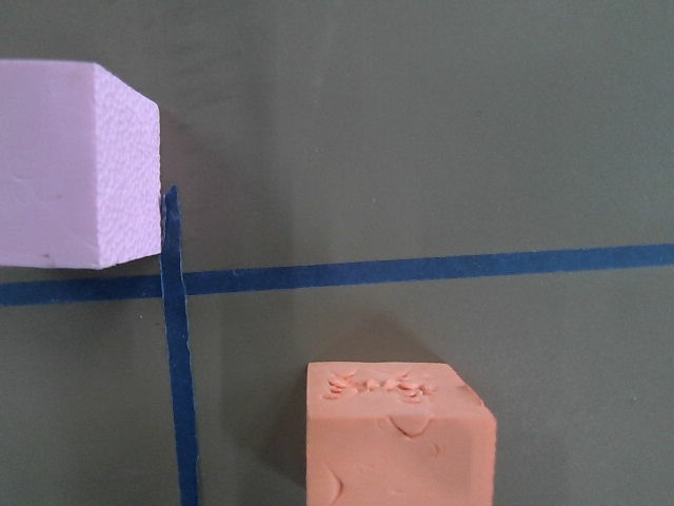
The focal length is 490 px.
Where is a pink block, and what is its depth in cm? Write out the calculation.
Location: (78, 132)
Edges: (80, 62), (80, 267)
Size in pixels = 267 − 62 = 205 px
True size ≈ 5.9 cm
Distance = focal length × true size / size in pixels = 490 × 5.9 / 205 = 14.1 cm
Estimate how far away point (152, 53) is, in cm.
19.8
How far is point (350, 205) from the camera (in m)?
0.208
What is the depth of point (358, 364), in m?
0.212
